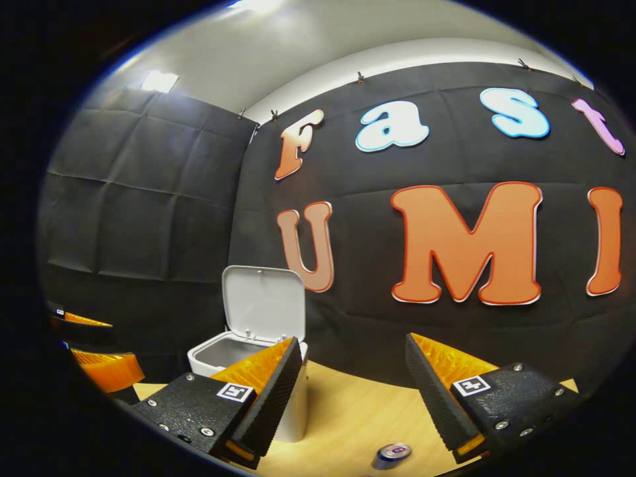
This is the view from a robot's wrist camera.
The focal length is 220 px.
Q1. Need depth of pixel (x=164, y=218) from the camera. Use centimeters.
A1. 71.0

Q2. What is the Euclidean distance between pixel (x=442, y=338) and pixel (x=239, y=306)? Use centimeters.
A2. 49.6

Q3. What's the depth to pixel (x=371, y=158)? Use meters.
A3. 0.562

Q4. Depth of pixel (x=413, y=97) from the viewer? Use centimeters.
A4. 47.4

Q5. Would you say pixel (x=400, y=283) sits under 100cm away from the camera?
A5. yes

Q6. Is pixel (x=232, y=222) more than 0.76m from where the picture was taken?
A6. yes

